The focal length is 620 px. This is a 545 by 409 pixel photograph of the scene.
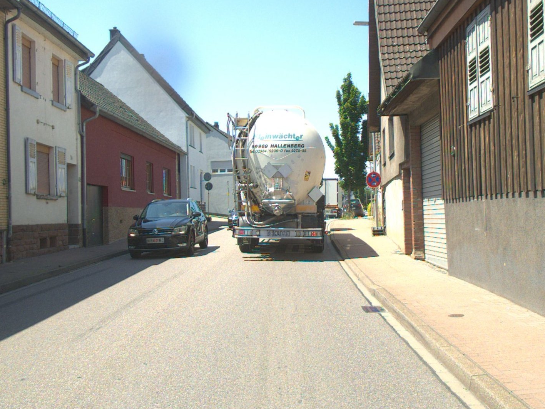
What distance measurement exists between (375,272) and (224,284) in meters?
3.36

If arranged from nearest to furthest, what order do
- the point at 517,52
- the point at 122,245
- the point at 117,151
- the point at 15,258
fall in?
the point at 517,52 < the point at 15,258 < the point at 122,245 < the point at 117,151

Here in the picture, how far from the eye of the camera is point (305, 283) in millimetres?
11599

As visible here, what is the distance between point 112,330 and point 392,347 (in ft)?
10.8

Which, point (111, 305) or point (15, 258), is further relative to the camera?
point (15, 258)

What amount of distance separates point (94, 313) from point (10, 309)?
5.40 ft

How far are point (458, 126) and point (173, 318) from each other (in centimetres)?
564

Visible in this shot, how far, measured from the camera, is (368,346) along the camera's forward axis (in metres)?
6.62

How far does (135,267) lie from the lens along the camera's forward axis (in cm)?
1528

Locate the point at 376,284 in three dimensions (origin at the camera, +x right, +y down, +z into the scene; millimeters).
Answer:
(1829, 1332, 10868)

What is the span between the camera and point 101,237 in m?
23.7

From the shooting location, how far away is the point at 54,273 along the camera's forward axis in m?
13.9

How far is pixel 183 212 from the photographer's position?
20.0 m

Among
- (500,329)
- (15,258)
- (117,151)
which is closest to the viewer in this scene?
(500,329)

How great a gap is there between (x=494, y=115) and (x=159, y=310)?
17.4ft

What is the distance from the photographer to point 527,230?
298 inches

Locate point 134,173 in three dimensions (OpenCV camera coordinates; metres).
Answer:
(-6.27, -1.33, 28.22)

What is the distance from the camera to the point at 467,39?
9792mm

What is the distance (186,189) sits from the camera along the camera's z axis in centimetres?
4150

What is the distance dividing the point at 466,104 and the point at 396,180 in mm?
8534

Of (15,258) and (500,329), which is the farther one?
(15,258)

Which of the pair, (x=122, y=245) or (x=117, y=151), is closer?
(x=122, y=245)

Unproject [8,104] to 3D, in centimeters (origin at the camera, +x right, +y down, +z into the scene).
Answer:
(-655, -236, 1540)
